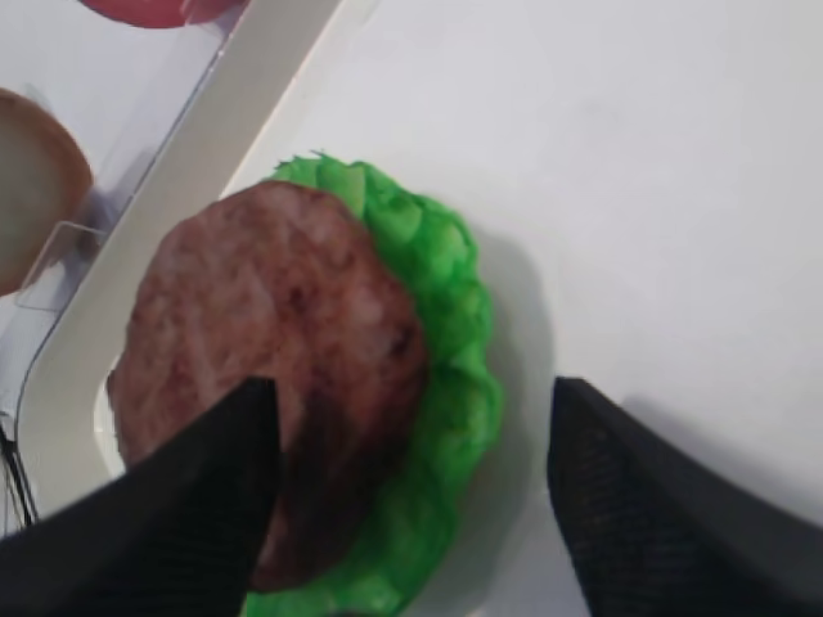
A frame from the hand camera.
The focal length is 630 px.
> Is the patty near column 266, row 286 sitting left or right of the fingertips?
Left, that's it.
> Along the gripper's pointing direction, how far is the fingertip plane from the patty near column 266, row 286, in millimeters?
26 millimeters ahead.
